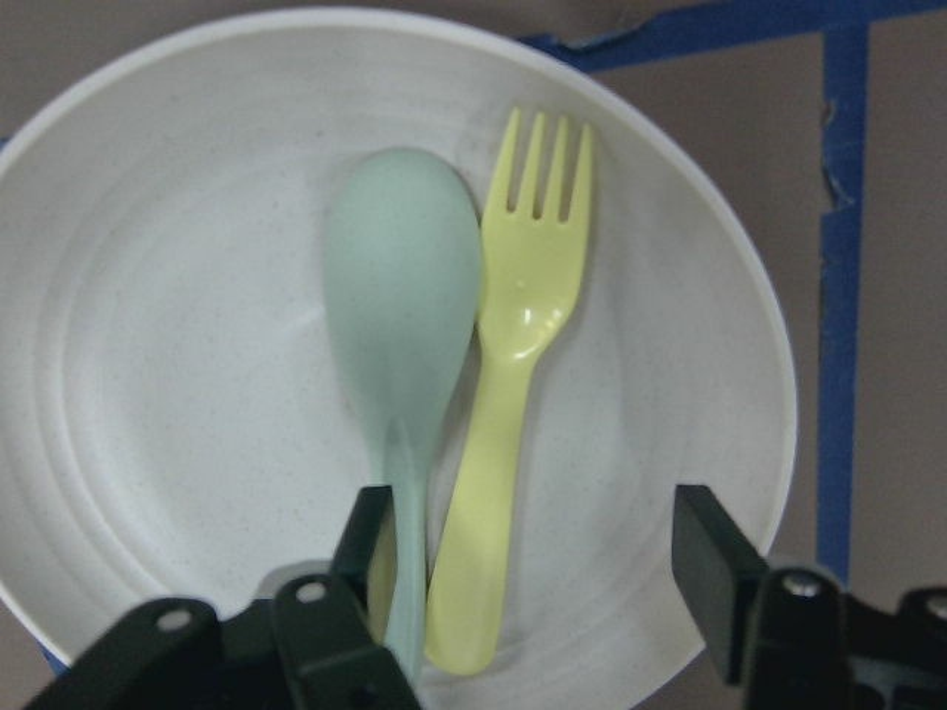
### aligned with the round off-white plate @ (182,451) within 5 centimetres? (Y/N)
N

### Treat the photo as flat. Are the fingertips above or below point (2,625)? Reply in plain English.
The fingertips appear above point (2,625) in the photo.

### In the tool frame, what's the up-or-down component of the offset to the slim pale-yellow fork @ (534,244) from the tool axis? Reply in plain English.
Aligning the fingers with the slim pale-yellow fork, as seen in the wrist camera, takes a vertical move of 6.2 centimetres up.

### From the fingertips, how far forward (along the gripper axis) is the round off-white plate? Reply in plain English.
Depth-wise, along the approach, the round off-white plate lies in front of the fingers by 2.5 centimetres.

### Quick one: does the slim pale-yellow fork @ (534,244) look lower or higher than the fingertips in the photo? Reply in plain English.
The slim pale-yellow fork @ (534,244) is higher in the photo.

